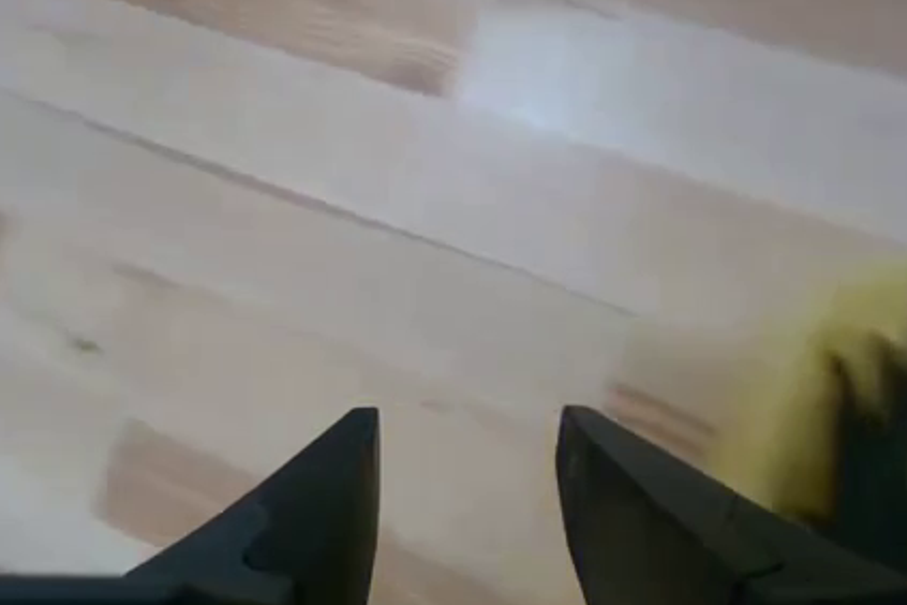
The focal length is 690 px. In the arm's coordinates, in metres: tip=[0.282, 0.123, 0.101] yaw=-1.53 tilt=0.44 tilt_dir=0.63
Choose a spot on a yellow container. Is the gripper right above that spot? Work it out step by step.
Yellow container: at (824, 434)
Spot straight below the gripper: (519, 378)
Offset right in the image: about 0.088 m
Offset up in the image: about -0.016 m
Image right, in the arm's axes = (cos(yaw), sin(yaw)) = (cos(-1.53), sin(-1.53)) = (0.041, -0.999)
Image up, in the arm's axes = (-sin(yaw), cos(yaw)) = (0.999, 0.041)
Move = offset right * image right + offset up * image up = 0.088 * (0.041, -0.999) + (-0.016) * (0.999, 0.041) = (-0.012, -0.089) m
New position = tip + move = (0.282, 0.123) + (-0.012, -0.089) = (0.270, 0.034) m
Distance to move = sqrt((-0.012)^2 + (-0.089)^2) = 0.090 m
Lined up (within 0.02 m)? 0.090 >= 0.02, so no
